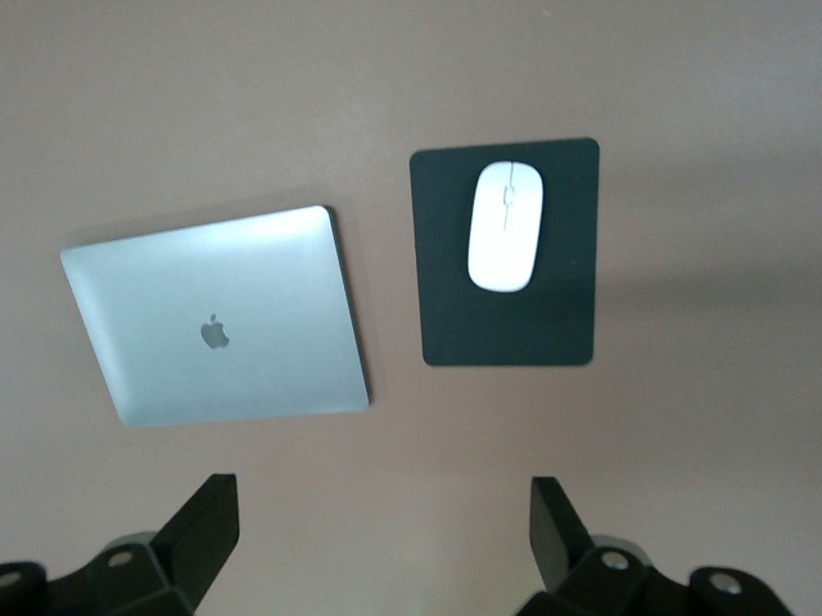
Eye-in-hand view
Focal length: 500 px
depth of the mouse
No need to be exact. roughly 423 mm
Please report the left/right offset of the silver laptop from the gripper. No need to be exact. left: 194 mm
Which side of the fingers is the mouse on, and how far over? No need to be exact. right: 88 mm
